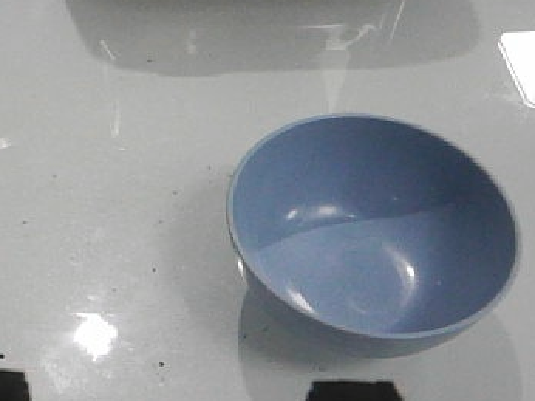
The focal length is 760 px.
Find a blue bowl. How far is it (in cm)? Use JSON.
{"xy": [368, 228], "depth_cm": 41.2}
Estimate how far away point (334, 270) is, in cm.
39.9
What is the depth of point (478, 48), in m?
0.516
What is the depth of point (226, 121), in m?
0.471
